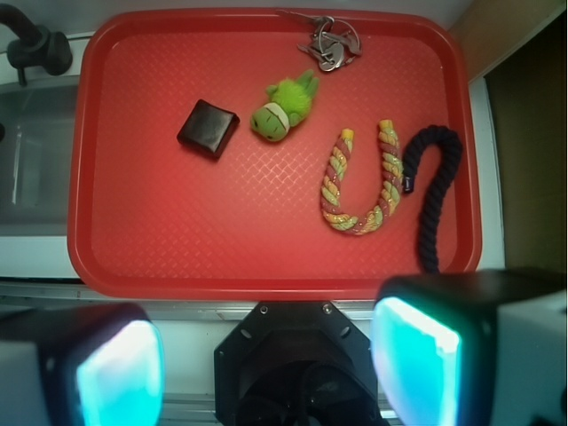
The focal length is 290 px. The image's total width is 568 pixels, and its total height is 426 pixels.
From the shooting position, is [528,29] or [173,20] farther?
[173,20]

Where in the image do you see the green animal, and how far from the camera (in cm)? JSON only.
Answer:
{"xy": [281, 110], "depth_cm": 27.4}

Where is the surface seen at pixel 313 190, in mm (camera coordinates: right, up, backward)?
(44, 27, -295)

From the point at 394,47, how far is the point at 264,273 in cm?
28.4

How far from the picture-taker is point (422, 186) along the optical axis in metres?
0.299

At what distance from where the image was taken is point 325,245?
0.957 feet

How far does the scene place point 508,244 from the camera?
29.7 cm

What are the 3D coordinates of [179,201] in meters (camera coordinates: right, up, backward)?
(-0.090, 0.015, -0.292)

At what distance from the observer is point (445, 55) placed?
308 millimetres

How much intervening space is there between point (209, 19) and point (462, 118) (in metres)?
0.289

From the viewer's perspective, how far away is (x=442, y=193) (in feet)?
0.940

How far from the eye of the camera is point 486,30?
0.262 meters

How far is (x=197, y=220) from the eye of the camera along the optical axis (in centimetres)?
29.1

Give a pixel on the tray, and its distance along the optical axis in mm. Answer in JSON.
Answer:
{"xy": [266, 256], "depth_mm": 290}

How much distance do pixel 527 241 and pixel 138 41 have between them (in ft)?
1.505

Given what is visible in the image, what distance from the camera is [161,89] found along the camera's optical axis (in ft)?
0.989

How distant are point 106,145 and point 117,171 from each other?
0.103 ft
